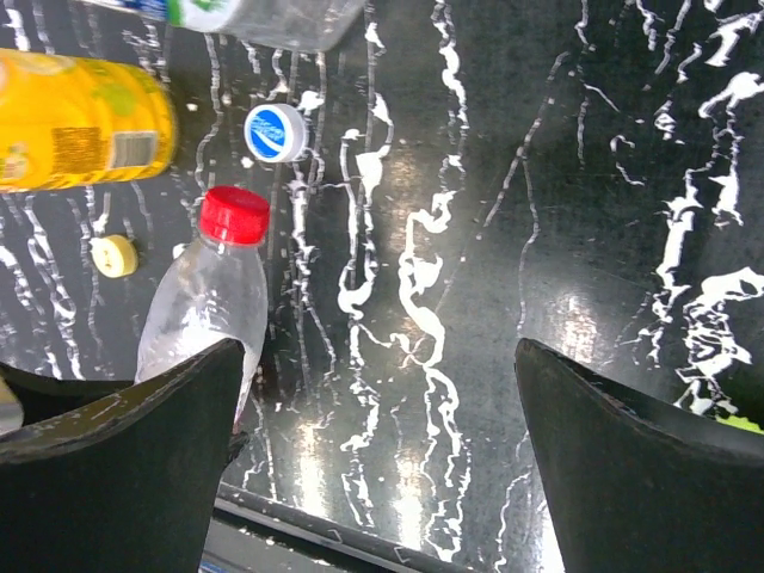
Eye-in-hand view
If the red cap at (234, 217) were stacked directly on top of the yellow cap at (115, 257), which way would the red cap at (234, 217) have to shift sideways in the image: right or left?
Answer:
left
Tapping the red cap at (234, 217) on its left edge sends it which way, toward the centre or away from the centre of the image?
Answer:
toward the centre
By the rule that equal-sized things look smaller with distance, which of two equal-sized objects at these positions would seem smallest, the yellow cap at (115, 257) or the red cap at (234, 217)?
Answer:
the yellow cap
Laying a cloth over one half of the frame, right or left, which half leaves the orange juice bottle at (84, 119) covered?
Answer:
left
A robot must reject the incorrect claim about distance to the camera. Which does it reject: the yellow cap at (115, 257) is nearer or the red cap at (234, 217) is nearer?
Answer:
the yellow cap is nearer
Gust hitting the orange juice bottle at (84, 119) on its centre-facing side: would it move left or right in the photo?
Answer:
left
